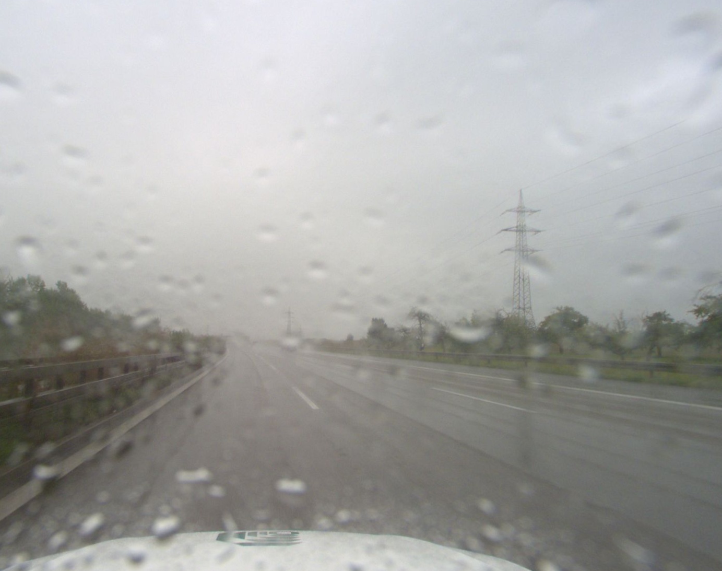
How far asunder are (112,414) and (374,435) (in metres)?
5.33

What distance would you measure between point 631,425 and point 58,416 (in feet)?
33.1

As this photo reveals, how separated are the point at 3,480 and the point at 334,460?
3.94 metres

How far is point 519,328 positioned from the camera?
2446 inches

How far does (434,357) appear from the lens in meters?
39.7

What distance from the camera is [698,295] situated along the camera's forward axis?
39.4 metres

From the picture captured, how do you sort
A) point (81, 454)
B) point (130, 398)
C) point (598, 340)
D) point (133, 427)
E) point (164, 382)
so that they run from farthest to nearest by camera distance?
1. point (598, 340)
2. point (164, 382)
3. point (130, 398)
4. point (133, 427)
5. point (81, 454)

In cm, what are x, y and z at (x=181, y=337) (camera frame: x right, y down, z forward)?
(-937, 261, 2465)

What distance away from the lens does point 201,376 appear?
22174 millimetres

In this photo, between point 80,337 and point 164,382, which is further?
point 164,382

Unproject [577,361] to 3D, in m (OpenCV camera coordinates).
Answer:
(8.76, 3.35, 23.93)

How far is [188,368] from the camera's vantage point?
22.7 metres

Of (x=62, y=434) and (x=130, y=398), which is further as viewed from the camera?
(x=130, y=398)

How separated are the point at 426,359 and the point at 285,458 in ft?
114

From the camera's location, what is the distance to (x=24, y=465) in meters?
5.27

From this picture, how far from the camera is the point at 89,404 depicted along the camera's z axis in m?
9.21

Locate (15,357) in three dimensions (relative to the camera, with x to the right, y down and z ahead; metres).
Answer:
(-8.08, 1.60, 10.32)

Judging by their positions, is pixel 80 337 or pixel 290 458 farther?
pixel 80 337

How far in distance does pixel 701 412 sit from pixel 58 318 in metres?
13.7

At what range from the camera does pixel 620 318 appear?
157ft

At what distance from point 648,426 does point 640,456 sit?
115 inches

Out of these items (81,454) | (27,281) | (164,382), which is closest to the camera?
(81,454)

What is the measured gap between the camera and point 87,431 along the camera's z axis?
7.38 metres
